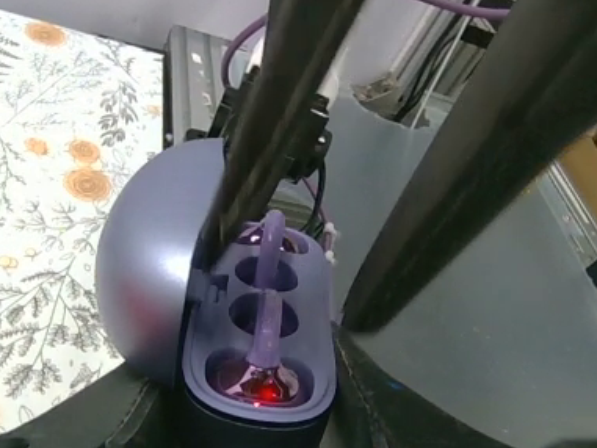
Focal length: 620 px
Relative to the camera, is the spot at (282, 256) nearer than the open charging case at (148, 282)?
no

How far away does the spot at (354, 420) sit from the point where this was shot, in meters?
0.084 meters

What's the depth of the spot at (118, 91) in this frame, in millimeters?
607 millimeters

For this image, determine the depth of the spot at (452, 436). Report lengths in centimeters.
7.3 centimeters

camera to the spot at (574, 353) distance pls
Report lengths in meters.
0.630 meters

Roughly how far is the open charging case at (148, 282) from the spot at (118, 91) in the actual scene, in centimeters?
55.8 centimeters

